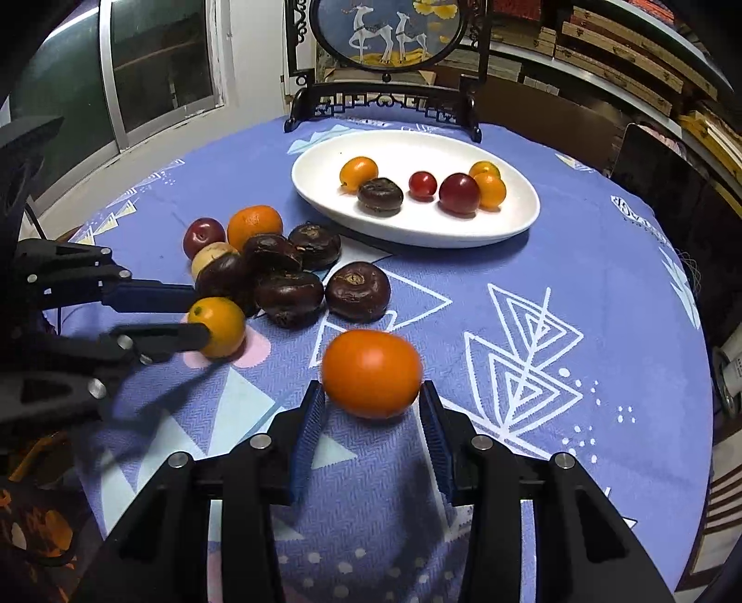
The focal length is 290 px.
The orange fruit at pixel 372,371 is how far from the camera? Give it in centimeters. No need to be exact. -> Approx. 11 cm
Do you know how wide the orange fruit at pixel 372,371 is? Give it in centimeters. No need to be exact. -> Approx. 4 cm
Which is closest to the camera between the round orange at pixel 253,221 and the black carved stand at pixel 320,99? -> The round orange
